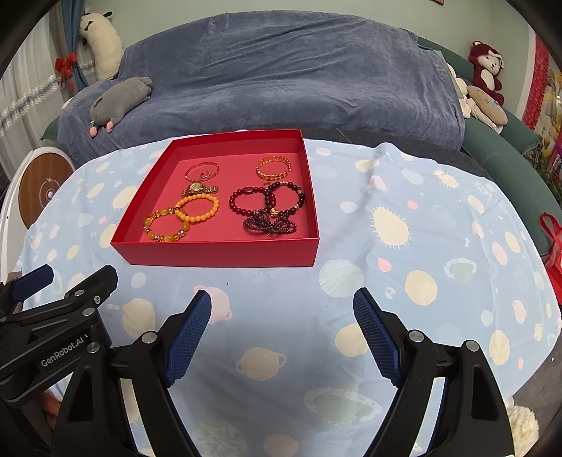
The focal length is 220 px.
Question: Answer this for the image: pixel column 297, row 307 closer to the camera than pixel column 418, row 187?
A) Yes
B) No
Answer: A) Yes

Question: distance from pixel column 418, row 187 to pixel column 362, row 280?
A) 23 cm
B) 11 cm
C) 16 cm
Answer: A) 23 cm

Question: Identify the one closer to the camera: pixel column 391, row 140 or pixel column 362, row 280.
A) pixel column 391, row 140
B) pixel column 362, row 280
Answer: B) pixel column 362, row 280

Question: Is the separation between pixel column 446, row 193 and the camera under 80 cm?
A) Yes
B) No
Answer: A) Yes

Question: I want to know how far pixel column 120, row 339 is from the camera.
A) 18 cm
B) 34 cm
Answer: A) 18 cm

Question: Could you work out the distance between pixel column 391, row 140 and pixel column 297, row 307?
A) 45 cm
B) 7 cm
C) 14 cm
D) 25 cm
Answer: A) 45 cm

